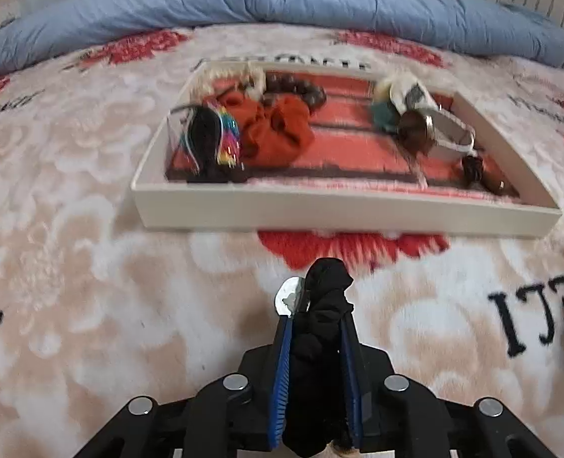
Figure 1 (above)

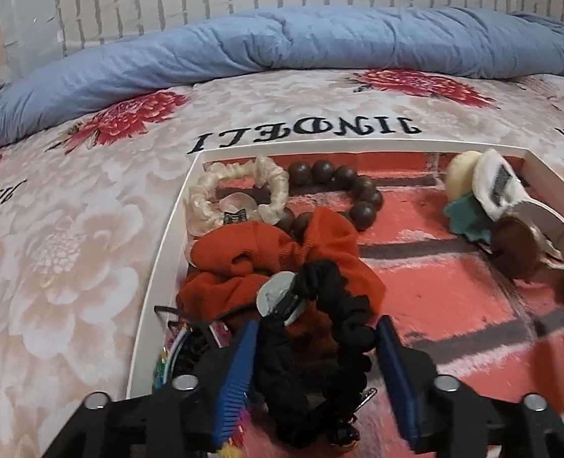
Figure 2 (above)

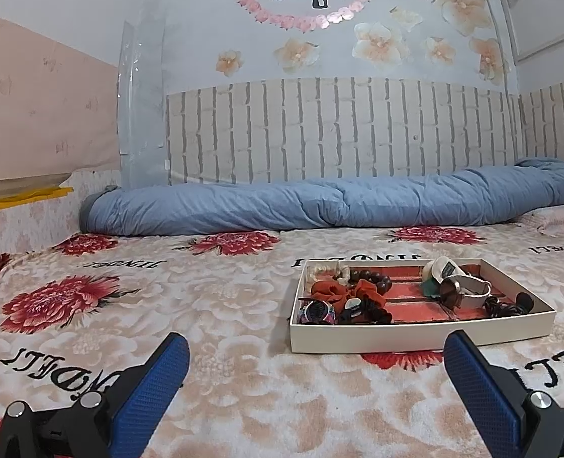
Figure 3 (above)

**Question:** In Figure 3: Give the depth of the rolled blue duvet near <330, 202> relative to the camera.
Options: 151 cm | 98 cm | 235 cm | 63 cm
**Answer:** 98 cm

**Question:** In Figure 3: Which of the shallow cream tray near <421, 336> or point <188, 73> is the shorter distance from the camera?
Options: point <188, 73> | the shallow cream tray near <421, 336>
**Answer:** the shallow cream tray near <421, 336>

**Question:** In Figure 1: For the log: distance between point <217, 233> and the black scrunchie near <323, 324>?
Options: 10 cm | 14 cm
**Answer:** 10 cm

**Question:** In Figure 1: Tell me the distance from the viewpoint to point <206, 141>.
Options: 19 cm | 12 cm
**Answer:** 19 cm

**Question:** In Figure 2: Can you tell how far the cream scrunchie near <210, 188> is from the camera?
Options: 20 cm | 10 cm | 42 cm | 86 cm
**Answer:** 20 cm

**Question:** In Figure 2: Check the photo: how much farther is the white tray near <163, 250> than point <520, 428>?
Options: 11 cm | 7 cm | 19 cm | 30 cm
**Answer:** 11 cm

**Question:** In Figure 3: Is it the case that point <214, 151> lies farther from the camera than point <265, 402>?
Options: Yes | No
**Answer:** Yes

